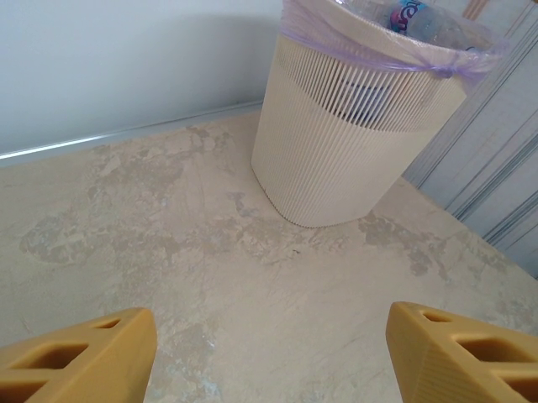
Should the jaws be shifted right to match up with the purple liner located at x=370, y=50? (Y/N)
Y

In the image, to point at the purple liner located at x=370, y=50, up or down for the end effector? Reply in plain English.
Shift up, then it points at the purple liner located at x=370, y=50.

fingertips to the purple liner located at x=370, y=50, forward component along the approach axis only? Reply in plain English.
I'd say 27.5 cm.

